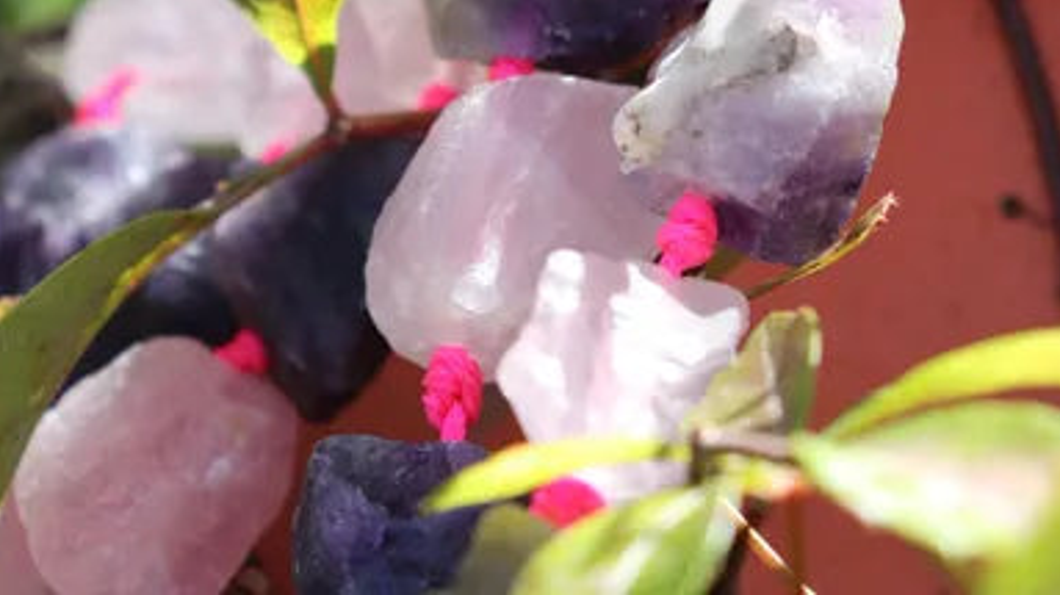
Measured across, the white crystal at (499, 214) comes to 1.7 cm.
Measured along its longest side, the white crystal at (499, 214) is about 2.4 cm.
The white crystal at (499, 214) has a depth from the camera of 22.9 cm.
